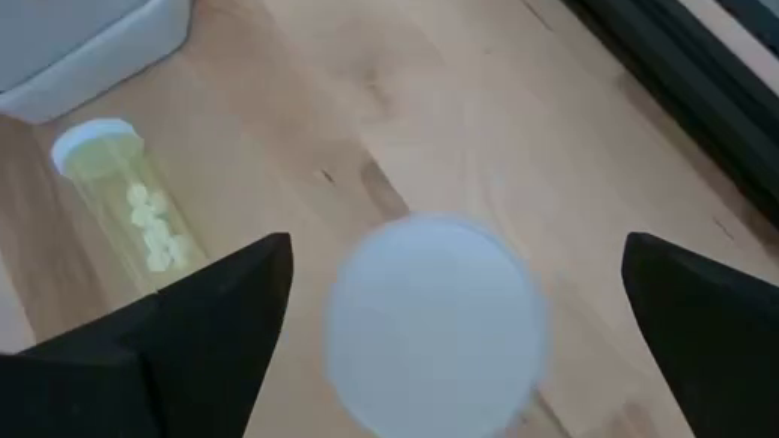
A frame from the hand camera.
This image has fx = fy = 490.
Supposing the image were spun a quarter turn four times, would the yellow-green vial lie to the left or right of the white cap near 436,322?
Answer:
left
Would turning the camera to the left make the yellow-green vial drift toward the edge of the frame?
Answer:
no
For an observer way out past the white cap near 436,322 and the yellow-green vial, facing the camera, which would be the background object, the yellow-green vial or the white cap near 436,322?
Answer:
the white cap
